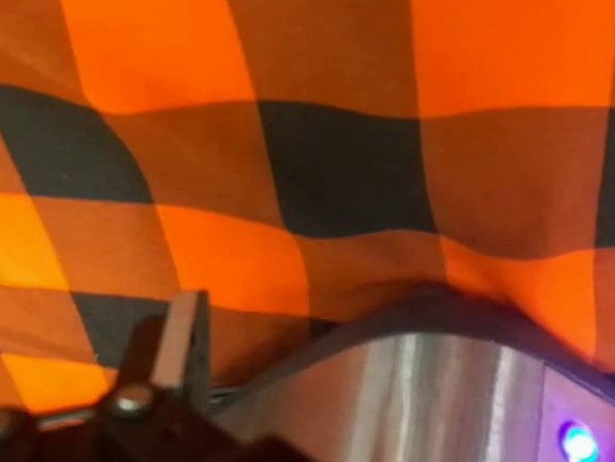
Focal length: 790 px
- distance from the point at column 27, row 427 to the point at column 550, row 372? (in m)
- 0.136m
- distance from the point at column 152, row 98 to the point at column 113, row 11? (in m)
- 0.026m
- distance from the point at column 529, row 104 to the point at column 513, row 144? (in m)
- 0.010m
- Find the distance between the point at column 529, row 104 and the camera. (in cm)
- 16.7cm
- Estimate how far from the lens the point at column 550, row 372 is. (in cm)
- 20.0cm
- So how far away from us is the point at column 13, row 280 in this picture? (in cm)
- 28.3cm
